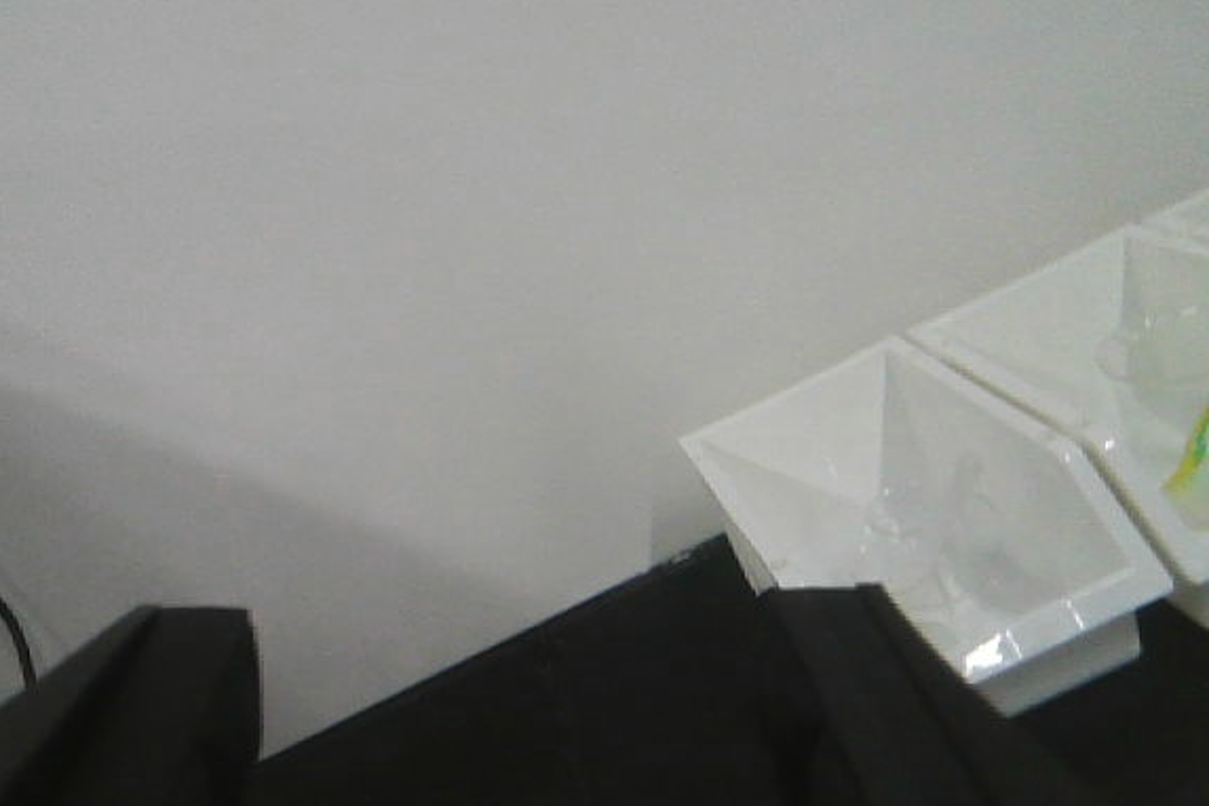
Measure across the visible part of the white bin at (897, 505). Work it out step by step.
True size ~ 25.5 cm
Edge pixels: (742, 411), (1138, 650)
Apparent size = sqrt((1138 - 742)**2 + (650 - 411)**2) = 463 px
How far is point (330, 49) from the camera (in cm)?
63.3
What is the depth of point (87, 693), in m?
0.092
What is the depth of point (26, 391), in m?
0.682
